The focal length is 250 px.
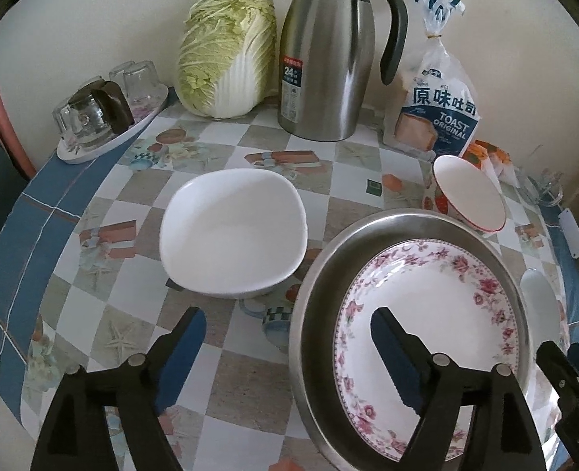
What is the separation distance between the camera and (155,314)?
193 millimetres

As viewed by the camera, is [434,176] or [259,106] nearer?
[434,176]

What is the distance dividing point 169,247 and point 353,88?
0.965ft

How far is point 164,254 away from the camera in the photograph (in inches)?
6.21

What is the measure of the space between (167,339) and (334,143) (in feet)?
1.085

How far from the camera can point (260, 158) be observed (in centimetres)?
30.5

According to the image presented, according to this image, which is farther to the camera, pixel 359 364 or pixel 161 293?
pixel 161 293

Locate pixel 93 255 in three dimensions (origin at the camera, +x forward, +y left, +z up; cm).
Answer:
(21.7, 23.0, -2.0)

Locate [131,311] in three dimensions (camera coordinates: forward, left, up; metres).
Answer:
(0.191, 0.153, -0.072)

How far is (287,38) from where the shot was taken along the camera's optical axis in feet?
0.770

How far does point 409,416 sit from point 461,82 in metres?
0.381

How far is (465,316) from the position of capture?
17.5 centimetres

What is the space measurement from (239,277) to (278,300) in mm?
42

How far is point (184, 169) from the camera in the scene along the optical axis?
29.0 centimetres

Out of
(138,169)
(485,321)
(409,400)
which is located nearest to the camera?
(409,400)

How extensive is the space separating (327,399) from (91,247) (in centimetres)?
29.3

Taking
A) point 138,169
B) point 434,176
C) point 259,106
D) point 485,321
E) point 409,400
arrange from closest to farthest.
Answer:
point 409,400 → point 485,321 → point 434,176 → point 138,169 → point 259,106

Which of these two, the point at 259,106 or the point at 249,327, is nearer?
the point at 249,327

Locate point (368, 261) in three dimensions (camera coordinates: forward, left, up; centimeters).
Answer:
(17.0, -5.8, -1.9)

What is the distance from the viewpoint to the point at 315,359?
135mm

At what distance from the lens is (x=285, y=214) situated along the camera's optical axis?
0.203 m

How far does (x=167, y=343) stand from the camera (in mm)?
76

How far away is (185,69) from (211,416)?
393 millimetres
